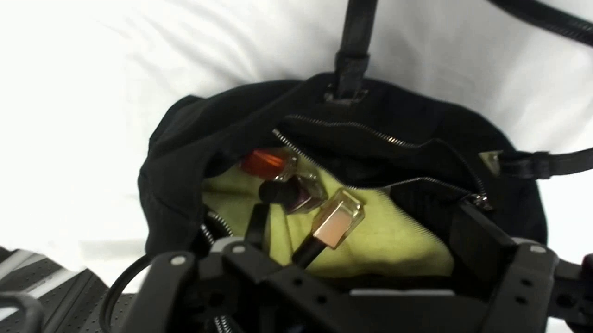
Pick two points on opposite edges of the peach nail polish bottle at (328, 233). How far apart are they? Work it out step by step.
Real span: about 3.1 cm
Edge pixels: (313, 220), (340, 244)
Span in the image = sqrt((340 - 313)^2 + (244 - 220)^2) = 36 px
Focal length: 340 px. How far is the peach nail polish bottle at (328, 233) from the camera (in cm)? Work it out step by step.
Distance = focal length * real span / span in the image = 340 * 3.1 / 36 = 29.3 cm
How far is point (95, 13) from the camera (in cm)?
29.0
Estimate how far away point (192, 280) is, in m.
0.10
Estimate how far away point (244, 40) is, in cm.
28.6
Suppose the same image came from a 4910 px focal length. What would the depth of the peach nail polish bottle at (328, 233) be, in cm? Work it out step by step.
Distance = focal length * real span / span in the image = 4910 * 3.1 / 36 = 422.8 cm
